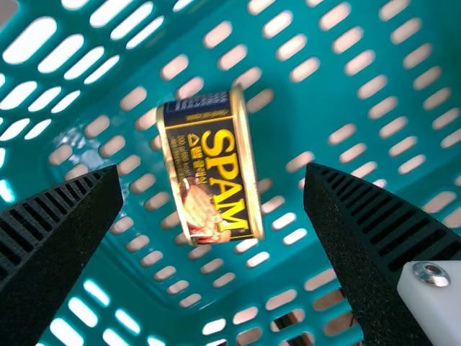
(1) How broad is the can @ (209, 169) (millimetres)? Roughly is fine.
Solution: 50 mm
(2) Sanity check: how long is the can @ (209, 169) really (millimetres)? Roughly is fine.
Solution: 91 mm
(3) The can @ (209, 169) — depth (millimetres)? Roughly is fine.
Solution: 162 mm
